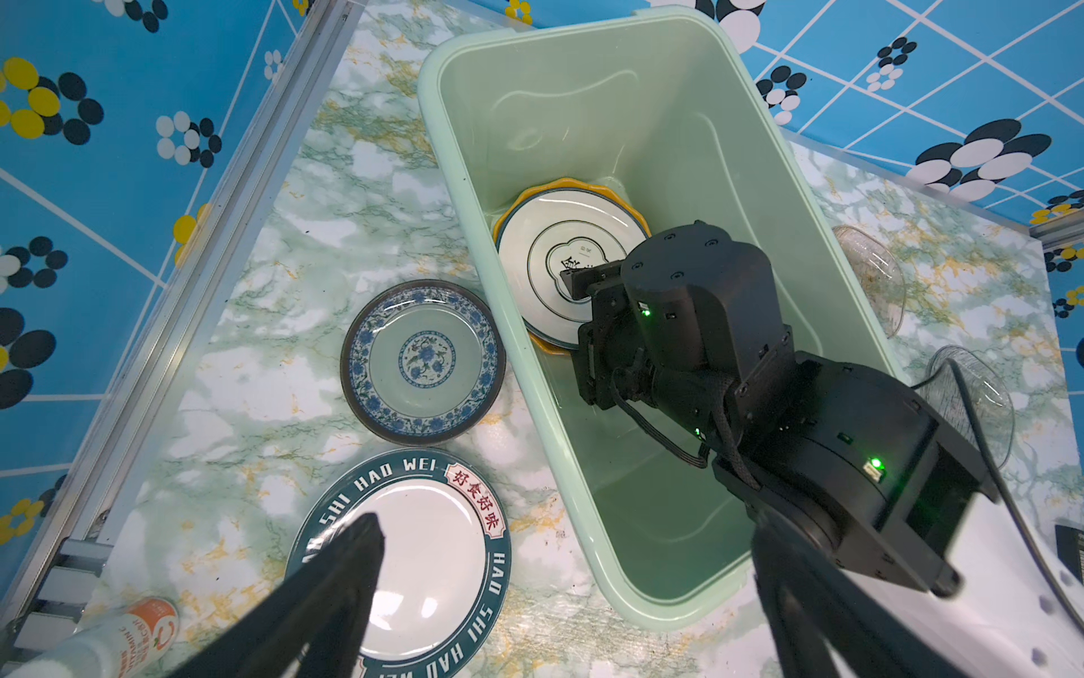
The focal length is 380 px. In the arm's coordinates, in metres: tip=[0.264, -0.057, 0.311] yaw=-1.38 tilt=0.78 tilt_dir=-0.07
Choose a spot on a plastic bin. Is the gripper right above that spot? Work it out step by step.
Plastic bin: pixel (645, 105)
Going straight down, the gripper lands at: (483, 460)
Gap right in the image ≈ 0.129 m
Gap up in the image ≈ 0.311 m
Image right, in the arm's axes = (cos(yaw), sin(yaw)) = (cos(-1.38), sin(-1.38)) = (0.190, -0.982)
Image up, in the arm's axes = (-sin(yaw), cos(yaw)) = (0.982, 0.190)
Move = gap right · image right + gap up · image up = 0.129 · (0.190, -0.982) + 0.311 · (0.982, 0.190) = (0.330, -0.068) m
Target = tip + move = (0.264, -0.057) + (0.330, -0.068) = (0.594, -0.125) m
Length of the move = √(0.330² + (-0.068)²) = 0.337 m
Lined up (within 0.02 m)? 0.337 ≥ 0.02, so no
